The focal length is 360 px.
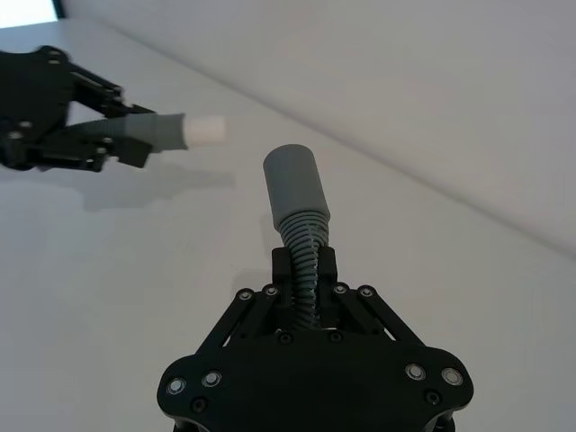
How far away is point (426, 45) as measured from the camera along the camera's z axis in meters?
0.346

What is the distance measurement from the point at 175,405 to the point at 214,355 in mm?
19

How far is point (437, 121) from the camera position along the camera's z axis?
1.221 feet

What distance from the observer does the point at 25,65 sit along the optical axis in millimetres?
202

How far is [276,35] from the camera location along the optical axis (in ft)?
1.486

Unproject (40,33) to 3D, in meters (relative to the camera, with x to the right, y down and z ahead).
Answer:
(-0.421, -0.307, 0.591)

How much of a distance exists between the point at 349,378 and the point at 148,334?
19.4 centimetres

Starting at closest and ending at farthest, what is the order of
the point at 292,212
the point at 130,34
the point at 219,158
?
the point at 292,212
the point at 219,158
the point at 130,34

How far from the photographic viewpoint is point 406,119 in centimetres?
39.3

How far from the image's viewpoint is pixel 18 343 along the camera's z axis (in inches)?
9.52

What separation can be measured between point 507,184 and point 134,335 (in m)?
0.369

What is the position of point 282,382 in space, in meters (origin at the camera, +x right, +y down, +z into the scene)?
(-0.002, 0.050, 0.106)

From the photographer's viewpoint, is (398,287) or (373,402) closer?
(373,402)

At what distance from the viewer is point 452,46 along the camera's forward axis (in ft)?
1.087

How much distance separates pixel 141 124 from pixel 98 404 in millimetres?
179

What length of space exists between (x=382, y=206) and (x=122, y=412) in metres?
0.287

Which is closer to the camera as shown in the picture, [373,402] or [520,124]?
[373,402]

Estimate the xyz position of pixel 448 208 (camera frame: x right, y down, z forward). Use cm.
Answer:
(17.3, -0.8, 38.4)

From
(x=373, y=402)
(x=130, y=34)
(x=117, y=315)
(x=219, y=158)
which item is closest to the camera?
(x=373, y=402)

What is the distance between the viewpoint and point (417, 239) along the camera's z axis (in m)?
0.346

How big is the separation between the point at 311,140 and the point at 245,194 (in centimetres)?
12.9

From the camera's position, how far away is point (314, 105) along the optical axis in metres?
0.460
